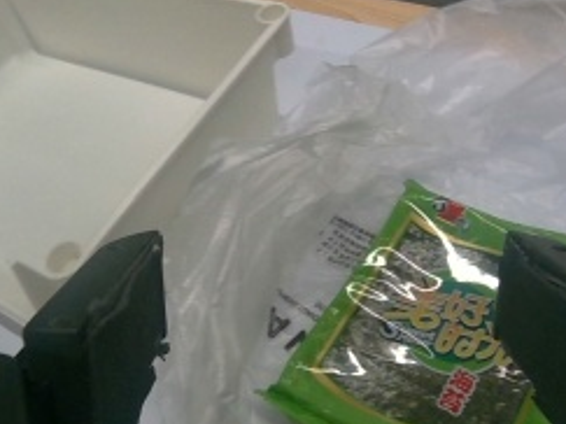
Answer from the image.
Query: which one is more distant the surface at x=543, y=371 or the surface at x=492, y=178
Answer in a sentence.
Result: That would be the surface at x=492, y=178.
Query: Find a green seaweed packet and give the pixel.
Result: x=429, y=341
